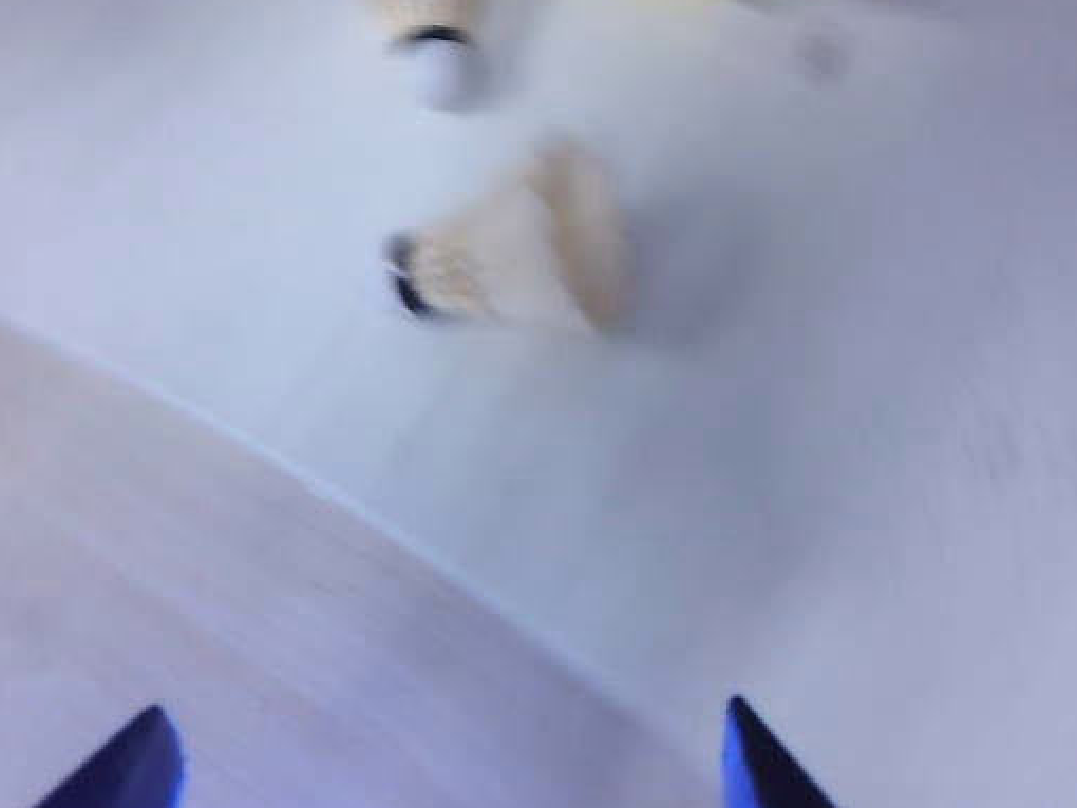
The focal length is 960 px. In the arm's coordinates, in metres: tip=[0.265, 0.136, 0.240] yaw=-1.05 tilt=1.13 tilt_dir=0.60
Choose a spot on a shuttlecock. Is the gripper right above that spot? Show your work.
Shuttlecock: at (537, 249)
Where the gripper would land: below the picture
Error right in the picture: about -0.026 m
Error up in the picture: about 0.184 m
Picture right, in the arm's axes = (cos(yaw), sin(yaw)) = (cos(-1.05), sin(-1.05)) = (0.498, -0.867)
Picture up, in the arm's axes = (-sin(yaw), cos(yaw)) = (0.867, 0.498)
Move = error right * picture right + error up * picture up = -0.026 * (0.498, -0.867) + 0.184 * (0.867, 0.498) = (0.147, 0.114) m
Target = tip + move = (0.265, 0.136) + (0.147, 0.114) = (0.412, 0.250) m
Length of the move = sqrt(0.147^2 + 0.114^2) = 0.186 m
Lined up (within 0.02 m)? 0.186 >= 0.02, so no
